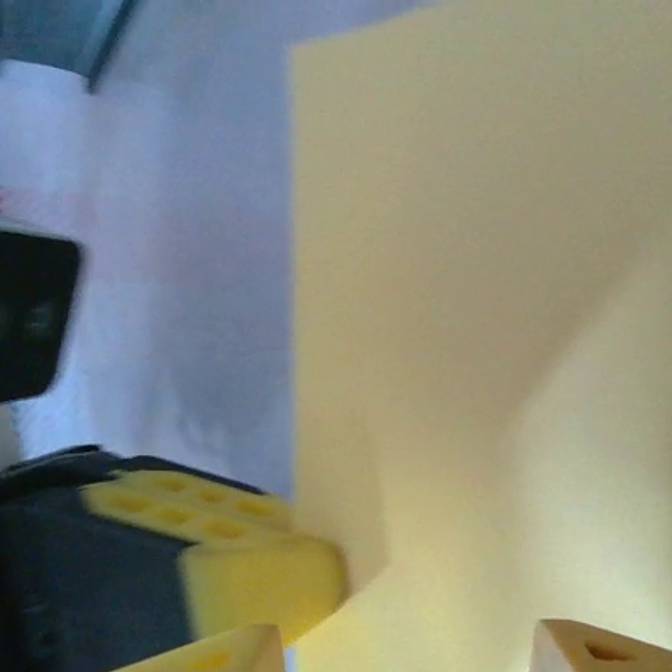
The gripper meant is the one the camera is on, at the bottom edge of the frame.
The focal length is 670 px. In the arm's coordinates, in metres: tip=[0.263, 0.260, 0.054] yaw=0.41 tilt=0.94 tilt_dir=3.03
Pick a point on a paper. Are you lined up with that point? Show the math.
Paper: at (539, 254)
Where the gripper would land, going straight down: (592, 590)
Gap right in the image ≈ -0.009 m
Gap up in the image ≈ 0.062 m
Image right, in the arm's axes = (cos(yaw), sin(yaw)) = (cos(0.41), sin(0.41)) = (0.917, 0.399)
Image up, in the arm's axes = (-sin(yaw), cos(yaw)) = (-0.399, 0.917)
Move = gap right * image right + gap up * image up = -0.009 * (0.917, 0.399) + 0.062 * (-0.399, 0.917) = (-0.033, 0.053) m
Goal = tip + move = (0.263, 0.260) + (-0.033, 0.053) = (0.230, 0.313) m
Distance to move = sqrt((-0.033)^2 + 0.053^2) = 0.062 m
Lined up (within 0.02 m)? 0.062 >= 0.02, so no
